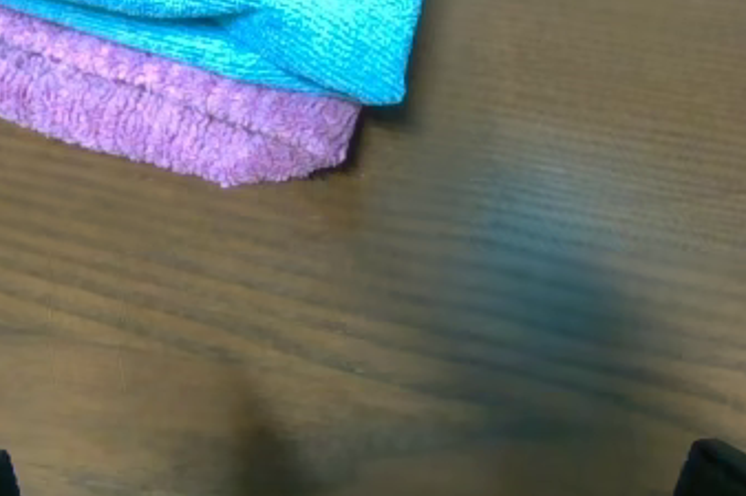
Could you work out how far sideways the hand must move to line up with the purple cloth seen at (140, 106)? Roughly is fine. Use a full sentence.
The lateral move that lines the hand up with the purple cloth is 2 in to the left.
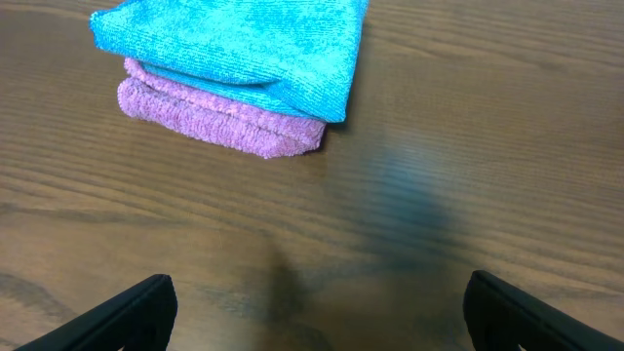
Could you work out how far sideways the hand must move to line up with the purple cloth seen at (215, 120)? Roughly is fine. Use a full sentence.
The lateral move that lines the hand up with the purple cloth is 3 in to the left.
